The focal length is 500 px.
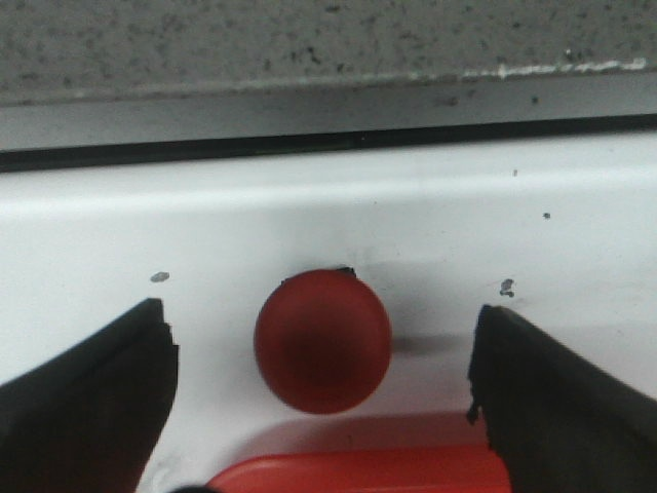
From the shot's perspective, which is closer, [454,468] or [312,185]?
[454,468]

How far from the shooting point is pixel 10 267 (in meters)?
0.21

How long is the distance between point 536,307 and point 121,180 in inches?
7.28

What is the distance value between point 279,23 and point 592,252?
0.16 metres

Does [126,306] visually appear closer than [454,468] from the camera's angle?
No

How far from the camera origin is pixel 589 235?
21.5 cm

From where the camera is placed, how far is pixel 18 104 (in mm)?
129

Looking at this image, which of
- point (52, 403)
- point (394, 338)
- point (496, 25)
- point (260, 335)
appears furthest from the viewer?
point (394, 338)

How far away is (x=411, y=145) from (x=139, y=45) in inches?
4.98

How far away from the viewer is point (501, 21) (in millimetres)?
130

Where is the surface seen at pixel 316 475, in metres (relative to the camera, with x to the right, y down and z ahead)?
(-0.004, 0.084, 0.169)

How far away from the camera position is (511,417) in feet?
0.31

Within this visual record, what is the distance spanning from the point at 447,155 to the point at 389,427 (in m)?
0.12

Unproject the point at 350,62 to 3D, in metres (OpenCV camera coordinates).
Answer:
(0.005, -0.041, 0.128)

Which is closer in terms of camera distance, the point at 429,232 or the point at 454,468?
the point at 454,468

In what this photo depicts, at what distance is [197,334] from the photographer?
210 mm

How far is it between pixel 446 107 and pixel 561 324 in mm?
113

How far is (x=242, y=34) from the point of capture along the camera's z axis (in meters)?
0.13

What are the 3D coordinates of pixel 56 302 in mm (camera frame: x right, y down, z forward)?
(-114, 33, 213)

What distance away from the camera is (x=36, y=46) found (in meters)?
0.13

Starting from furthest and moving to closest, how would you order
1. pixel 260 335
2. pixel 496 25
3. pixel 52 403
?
pixel 260 335 → pixel 496 25 → pixel 52 403

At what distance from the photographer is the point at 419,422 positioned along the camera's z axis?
0.20 m

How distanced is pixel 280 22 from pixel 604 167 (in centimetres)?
16.1
